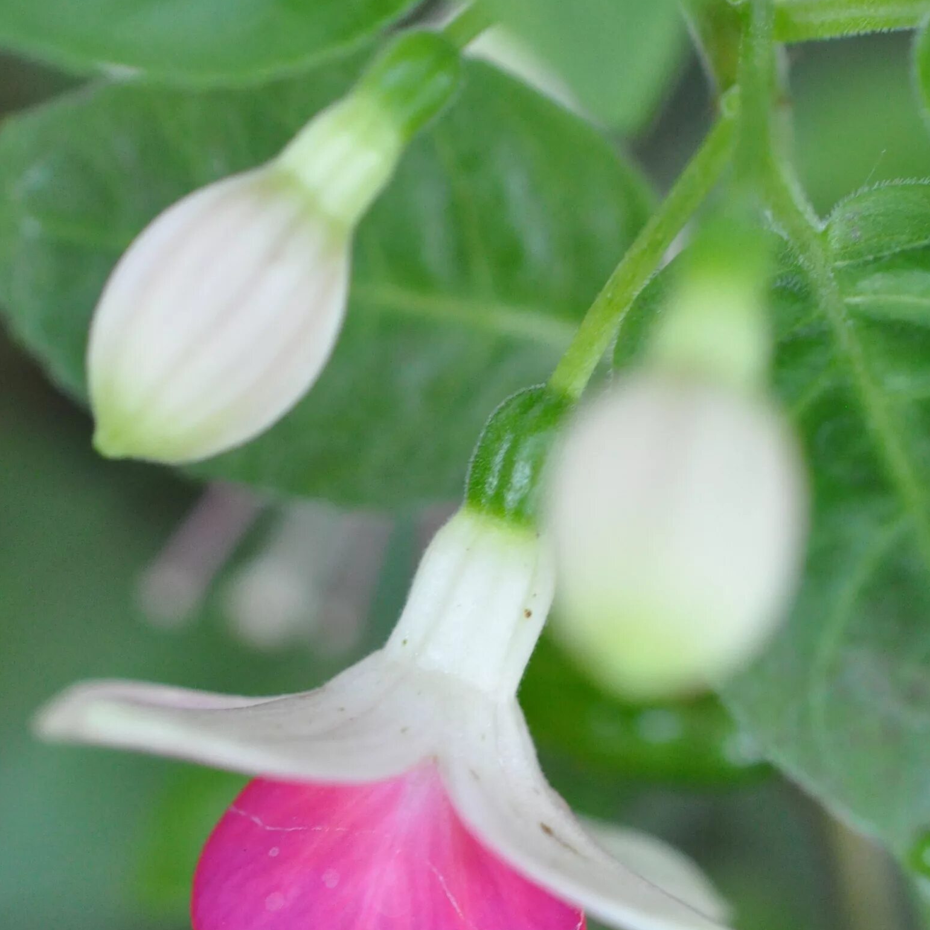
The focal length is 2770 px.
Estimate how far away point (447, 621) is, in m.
0.139
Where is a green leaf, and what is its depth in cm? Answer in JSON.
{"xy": [416, 258], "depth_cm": 17.8}
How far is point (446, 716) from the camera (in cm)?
13.7
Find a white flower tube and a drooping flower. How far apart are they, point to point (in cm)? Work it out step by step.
White flower tube: pixel (250, 275), depth ≈ 13.2 cm
Drooping flower: pixel (374, 929), depth ≈ 13.2 cm
Offset in the image plane ≈ 3.2 cm
Depth offset = 13.2 - 13.2 = 0.0 cm
Distance = √(offset in the image plane² + depth offset²) = √(3.2² + 0.0²) = 3.2 cm
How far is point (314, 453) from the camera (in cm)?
17.8
